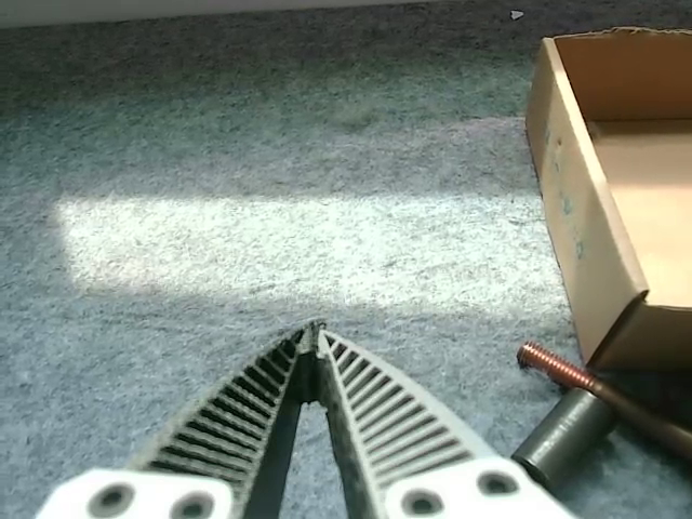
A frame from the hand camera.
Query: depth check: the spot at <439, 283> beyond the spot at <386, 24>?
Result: no
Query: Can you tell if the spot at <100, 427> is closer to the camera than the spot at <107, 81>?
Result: yes
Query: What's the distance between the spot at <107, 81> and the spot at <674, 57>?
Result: Around 36.6 cm.
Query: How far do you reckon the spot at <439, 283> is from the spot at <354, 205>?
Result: approx 6.6 cm
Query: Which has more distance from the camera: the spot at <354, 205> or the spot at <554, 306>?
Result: The spot at <354, 205> sits farther back.
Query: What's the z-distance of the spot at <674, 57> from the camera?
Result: It's about 24.4 cm away.
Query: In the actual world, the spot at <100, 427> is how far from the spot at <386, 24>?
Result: Estimated: 33.0 cm.
